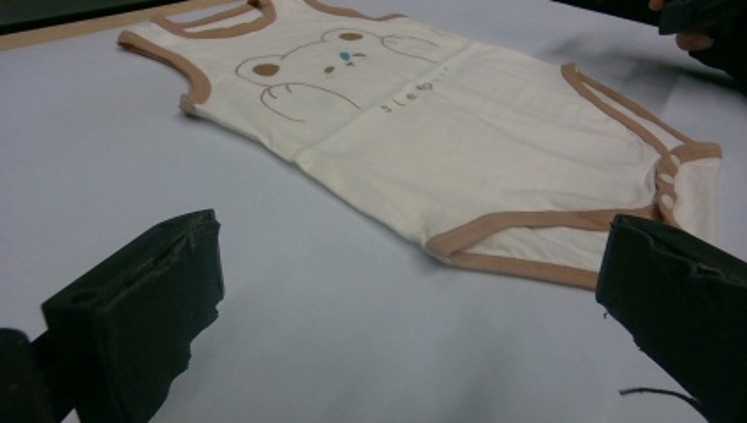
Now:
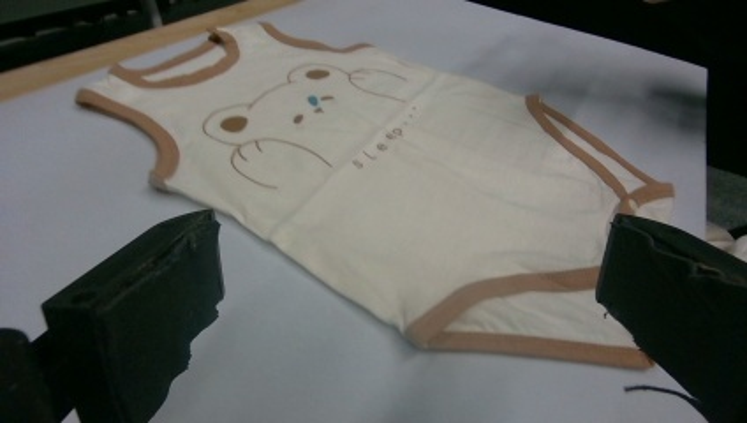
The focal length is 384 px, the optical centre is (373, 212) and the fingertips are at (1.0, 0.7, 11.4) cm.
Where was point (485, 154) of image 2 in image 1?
[517, 109]
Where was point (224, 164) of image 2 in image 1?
[254, 100]
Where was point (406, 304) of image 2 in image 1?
[429, 223]
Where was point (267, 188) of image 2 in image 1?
[294, 120]
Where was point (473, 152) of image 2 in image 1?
[504, 107]
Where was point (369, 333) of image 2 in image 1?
[389, 248]
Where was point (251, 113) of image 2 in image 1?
[283, 62]
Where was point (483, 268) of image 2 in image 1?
[511, 202]
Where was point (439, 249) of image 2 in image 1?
[466, 182]
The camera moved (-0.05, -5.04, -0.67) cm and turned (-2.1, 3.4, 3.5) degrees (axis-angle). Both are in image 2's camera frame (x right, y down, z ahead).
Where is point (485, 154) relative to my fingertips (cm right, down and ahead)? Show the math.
Same point in image 1: (517, 109)
Lens distortion: small
Corrected for the turn = (517, 109) rotated by (2.1, -3.4, -3.5) degrees = (486, 88)
Parallax in y = 88 - 154 = -66 px
Pixels from centre = 88 - 212 = -124 px
Depth = (focal length · move down - pixels from centre · move ahead) / parallax = (384 · (-5.04) - (-124) · (-0.67)) / (-66) = (-1935.36 - 83.08) / (-66) = -2018.44 / (-66) = 30.6 cm
Right of the camera = (x - centre x) · depth / focal length = (485 - 373) · 30.6 / 384 = 8.9 cm
Down from the camera = (y - centre y) · depth / focal length = (154 - 212) · 30.6 / 384 = -4.6 cm
Offset = (right, down, depth) - fingertips = (8.9, -4.6, 30.6) - (1.0, 0.7, 11.4) = (7.9, -5.3, 19.2) cm
Is that point where the fingertips would close? no
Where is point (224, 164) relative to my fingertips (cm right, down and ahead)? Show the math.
Same point in image 1: (254, 100)
Lens distortion: small
Corrected for the turn = (254, 100) rotated by (2.1, -3.4, -3.5) degrees = (220, 90)
Parallax in y = 90 - 164 = -74 px
Pixels from centre = 90 - 212 = -122 px
Depth = (focal length · move down - pixels from centre · move ahead) / parallax = (384 · (-5.04) - (-122) · (-0.67)) / (-74) = (-1935.36 - 81.74) / (-74) = -2017.1 / (-74) = 27.3 cm
Right of the camera = (x - centre x) · depth / focal length = (224 - 373) · 27.3 / 384 = -10.6 cm
Down from the camera = (y - centre y) · depth / focal length = (164 - 212) · 27.3 / 384 = -3.4 cm
Offset = (right, down, depth) - fingertips = (-10.6, -3.4, 27.3) - (1.0, 0.7, 11.4) = (-11.6, -4.1, 15.9) cm
Is that point where the fingertips would close? no
